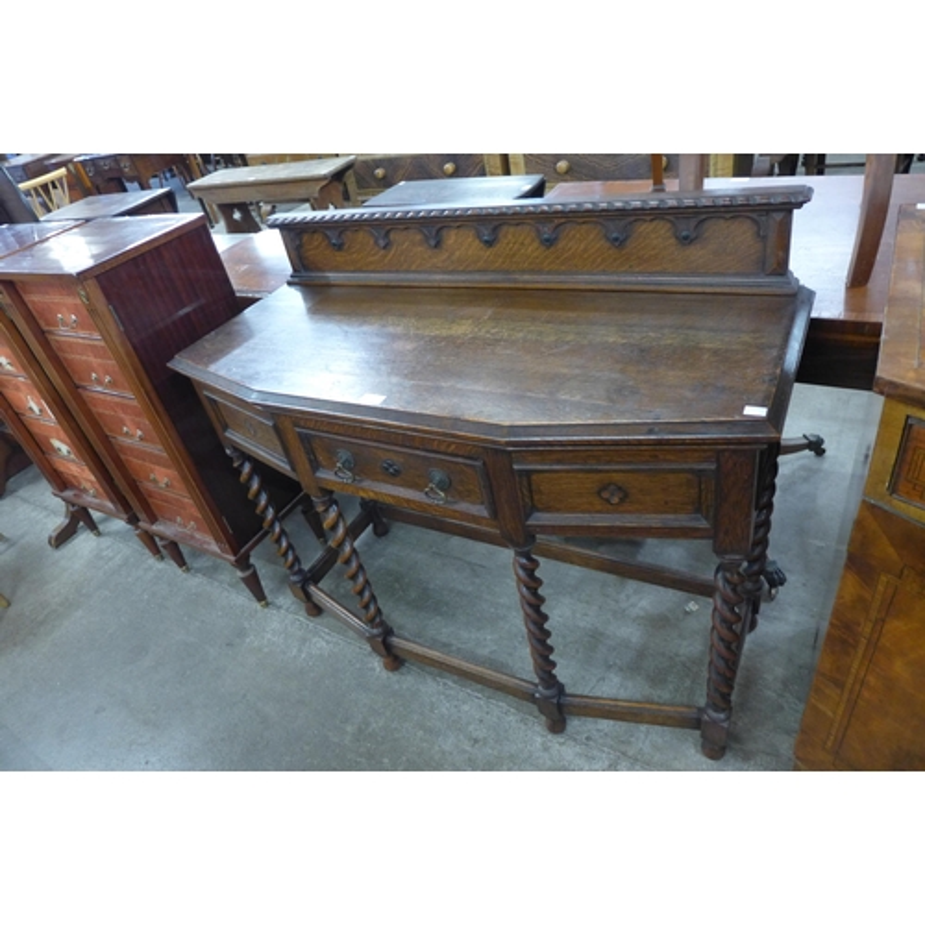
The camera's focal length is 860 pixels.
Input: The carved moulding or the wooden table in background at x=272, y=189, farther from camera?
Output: wooden table in background
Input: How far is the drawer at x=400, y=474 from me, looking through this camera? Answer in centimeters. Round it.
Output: 170
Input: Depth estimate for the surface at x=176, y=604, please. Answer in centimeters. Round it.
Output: 269
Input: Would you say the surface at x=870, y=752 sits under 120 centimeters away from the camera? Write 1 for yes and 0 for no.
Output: 0
